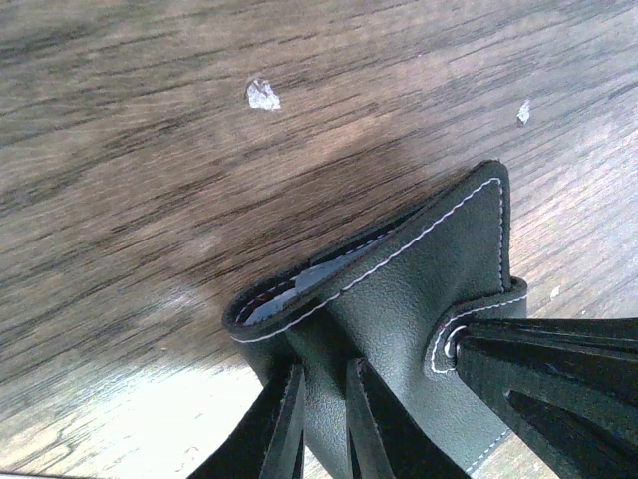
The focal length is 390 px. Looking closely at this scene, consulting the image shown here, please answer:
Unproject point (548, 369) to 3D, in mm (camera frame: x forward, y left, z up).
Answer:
(86, -50, -28)

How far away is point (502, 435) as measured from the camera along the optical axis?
0.459ft

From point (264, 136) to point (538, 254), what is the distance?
4.48 inches

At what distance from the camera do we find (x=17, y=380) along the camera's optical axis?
0.074m

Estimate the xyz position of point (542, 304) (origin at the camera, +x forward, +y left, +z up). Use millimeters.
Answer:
(158, -90, -25)

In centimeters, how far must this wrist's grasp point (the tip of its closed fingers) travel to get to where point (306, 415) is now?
0.9

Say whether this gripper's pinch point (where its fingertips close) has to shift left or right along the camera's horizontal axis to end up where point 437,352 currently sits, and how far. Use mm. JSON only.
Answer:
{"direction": "right", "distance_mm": 31}

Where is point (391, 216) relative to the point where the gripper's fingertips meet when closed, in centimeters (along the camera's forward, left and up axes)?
(0.5, -1.7, 4.2)

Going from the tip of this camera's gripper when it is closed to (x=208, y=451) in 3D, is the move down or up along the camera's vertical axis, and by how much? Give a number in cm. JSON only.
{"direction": "down", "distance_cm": 2.2}

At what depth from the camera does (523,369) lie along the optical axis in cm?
9.0

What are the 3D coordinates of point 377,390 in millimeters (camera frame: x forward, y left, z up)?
(75, -10, -28)

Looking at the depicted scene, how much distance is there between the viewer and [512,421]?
102 millimetres

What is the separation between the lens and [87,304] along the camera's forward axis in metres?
0.074

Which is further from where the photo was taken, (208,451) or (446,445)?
(446,445)

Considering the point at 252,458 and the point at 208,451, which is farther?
the point at 208,451

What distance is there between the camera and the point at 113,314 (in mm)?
77

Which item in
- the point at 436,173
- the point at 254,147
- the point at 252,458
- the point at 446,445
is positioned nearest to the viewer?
the point at 252,458

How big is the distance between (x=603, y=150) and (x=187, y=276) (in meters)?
0.141

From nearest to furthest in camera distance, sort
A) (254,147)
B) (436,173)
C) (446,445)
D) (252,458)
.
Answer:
(252,458), (254,147), (436,173), (446,445)

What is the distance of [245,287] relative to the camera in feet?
0.292

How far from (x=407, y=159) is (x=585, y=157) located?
7.6 cm

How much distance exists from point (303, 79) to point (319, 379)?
0.215 feet

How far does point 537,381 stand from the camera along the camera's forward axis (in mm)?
88

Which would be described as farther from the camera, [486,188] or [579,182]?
[579,182]

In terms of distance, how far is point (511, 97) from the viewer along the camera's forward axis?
0.103 metres
